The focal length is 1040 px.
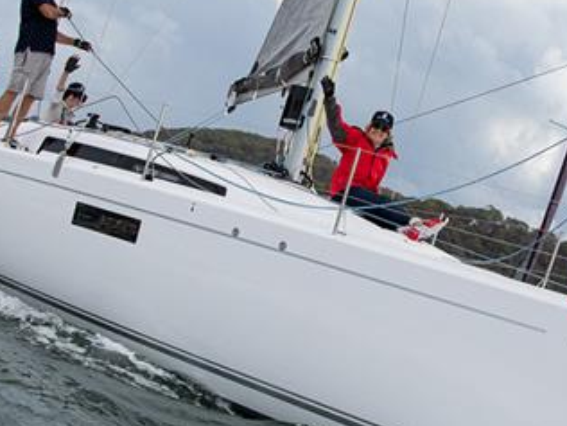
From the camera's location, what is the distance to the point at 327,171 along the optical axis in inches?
1346

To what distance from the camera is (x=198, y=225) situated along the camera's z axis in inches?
259

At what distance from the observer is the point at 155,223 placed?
6.76 m

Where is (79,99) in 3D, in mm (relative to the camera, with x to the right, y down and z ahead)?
(-2010, -1123, 10371)

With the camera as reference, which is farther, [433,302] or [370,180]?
[370,180]

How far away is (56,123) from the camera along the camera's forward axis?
938 cm

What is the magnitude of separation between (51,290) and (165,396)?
4.41ft

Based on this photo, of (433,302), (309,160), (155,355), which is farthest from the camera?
(309,160)

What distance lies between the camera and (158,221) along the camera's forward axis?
6.75m

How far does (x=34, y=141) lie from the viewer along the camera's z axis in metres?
8.38

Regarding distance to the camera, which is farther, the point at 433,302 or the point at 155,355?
the point at 155,355

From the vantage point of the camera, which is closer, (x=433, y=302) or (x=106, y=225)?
(x=433, y=302)

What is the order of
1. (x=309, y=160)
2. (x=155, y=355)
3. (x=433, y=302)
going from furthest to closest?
(x=309, y=160)
(x=155, y=355)
(x=433, y=302)

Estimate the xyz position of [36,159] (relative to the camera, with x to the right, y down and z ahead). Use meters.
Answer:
(-1.76, -0.39, 7.55)

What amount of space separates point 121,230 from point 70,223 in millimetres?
480

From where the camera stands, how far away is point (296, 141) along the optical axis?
27.2 feet

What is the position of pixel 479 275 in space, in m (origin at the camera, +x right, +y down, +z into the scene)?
(1.13, 0.36, 5.99)

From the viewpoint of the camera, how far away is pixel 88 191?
7143 millimetres

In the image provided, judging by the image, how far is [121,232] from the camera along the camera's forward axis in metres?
6.93

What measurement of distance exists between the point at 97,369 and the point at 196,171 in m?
1.47

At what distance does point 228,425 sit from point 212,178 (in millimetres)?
1685

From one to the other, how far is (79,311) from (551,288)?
10.5ft

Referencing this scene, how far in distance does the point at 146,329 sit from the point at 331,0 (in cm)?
302
